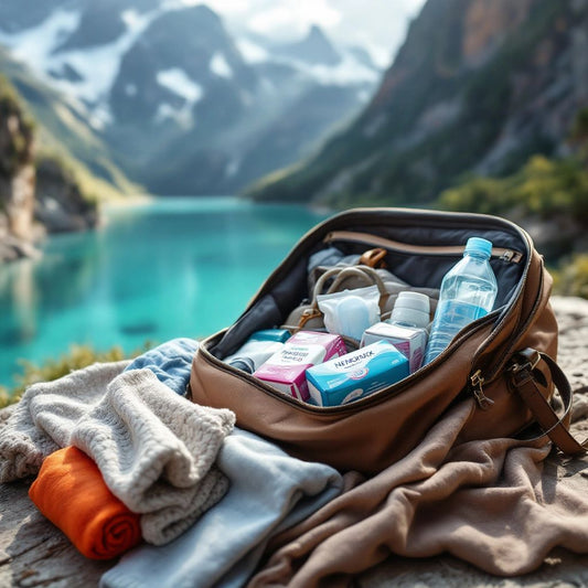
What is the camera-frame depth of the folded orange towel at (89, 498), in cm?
60.7
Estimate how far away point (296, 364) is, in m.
0.745
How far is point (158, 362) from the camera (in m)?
0.877
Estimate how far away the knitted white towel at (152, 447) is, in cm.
62.0
